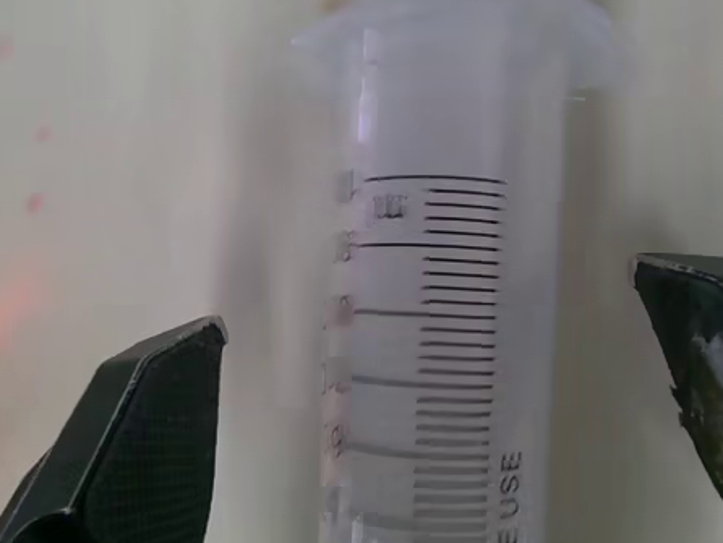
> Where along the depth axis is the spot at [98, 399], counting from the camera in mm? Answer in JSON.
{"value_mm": 73}
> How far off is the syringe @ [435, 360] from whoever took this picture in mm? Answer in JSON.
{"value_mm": 87}
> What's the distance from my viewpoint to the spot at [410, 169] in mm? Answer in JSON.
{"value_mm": 90}
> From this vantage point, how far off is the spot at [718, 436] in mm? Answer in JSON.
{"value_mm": 77}
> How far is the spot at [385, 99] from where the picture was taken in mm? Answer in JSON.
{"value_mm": 94}
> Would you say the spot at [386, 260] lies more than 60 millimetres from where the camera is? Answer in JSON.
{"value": true}
